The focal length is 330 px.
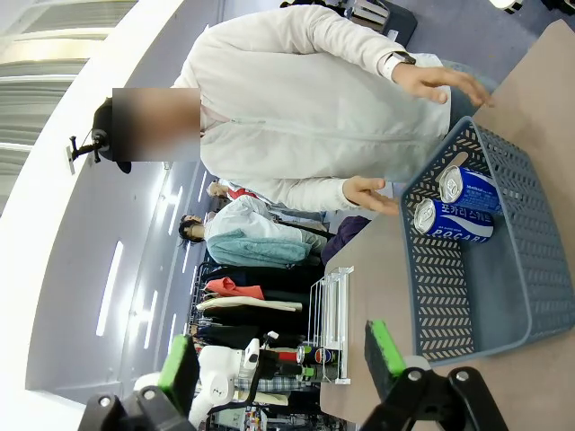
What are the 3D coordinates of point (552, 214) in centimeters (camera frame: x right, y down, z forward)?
(36.4, -1.1, 34.3)

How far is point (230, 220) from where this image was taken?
7.202 ft

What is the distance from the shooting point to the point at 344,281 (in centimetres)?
108.0

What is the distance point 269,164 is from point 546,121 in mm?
570

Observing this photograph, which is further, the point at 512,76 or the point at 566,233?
the point at 512,76

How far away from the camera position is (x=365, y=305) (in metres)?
0.903

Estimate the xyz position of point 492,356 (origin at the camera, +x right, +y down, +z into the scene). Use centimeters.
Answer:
(31.7, 20.9, 40.3)

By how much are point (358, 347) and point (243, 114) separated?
705mm

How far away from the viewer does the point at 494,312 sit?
0.423 metres

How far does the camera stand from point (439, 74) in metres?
0.452

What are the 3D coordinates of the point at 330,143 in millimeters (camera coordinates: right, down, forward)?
(94, -175, 705)

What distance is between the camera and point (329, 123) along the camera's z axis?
2.252 ft

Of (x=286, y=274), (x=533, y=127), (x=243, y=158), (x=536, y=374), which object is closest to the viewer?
(x=536, y=374)

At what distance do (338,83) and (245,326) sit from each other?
1564 mm

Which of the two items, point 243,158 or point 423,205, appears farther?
point 243,158

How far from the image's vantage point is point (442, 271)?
504 mm

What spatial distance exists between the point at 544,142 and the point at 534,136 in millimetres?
26

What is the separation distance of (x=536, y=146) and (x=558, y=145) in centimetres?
4.5

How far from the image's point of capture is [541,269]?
0.975ft

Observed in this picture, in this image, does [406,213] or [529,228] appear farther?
[406,213]

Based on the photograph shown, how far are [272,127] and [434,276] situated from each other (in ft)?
1.477

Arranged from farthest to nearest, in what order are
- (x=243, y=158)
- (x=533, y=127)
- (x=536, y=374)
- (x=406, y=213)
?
(x=243, y=158) → (x=406, y=213) → (x=533, y=127) → (x=536, y=374)

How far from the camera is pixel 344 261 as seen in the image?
3.770ft
